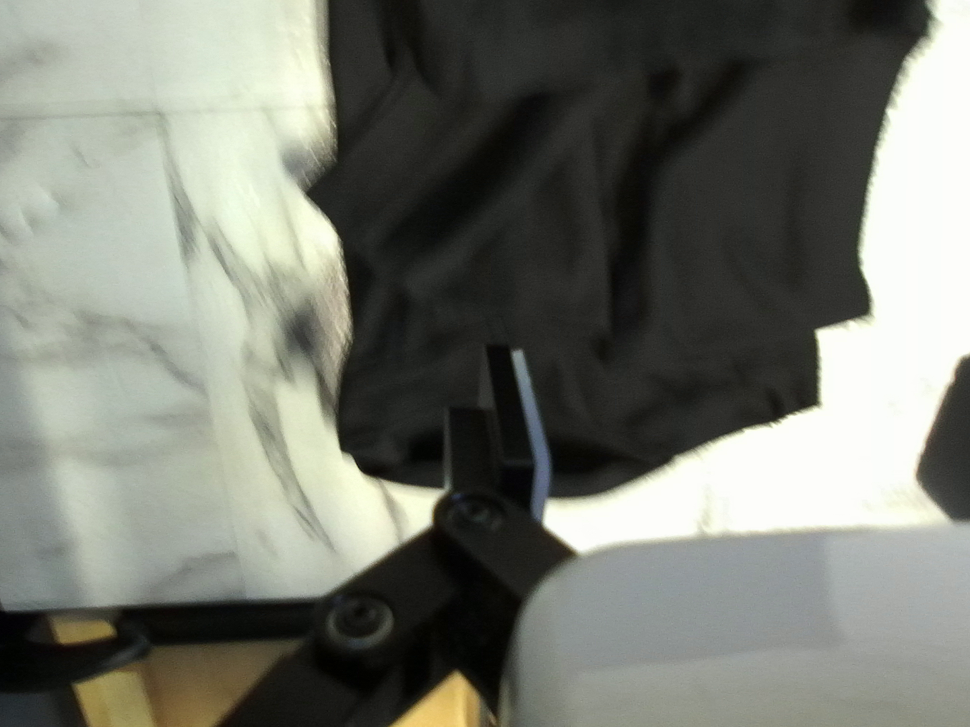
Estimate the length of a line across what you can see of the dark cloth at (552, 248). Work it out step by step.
True span ≈ 24.8 cm
Edges: (343, 248), (857, 248)
Span in the image = 857 - 343 = 514 px
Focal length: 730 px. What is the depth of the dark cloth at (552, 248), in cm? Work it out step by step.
Depth = focal length × true span / span in the image = 730 × 24.8 / 514 = 35.2 cm
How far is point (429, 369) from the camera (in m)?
0.362
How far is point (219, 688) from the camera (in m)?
0.524
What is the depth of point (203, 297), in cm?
38.3
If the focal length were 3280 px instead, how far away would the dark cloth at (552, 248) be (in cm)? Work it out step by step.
Depth = focal length × true span / span in the image = 3280 × 24.8 / 514 = 158.3 cm
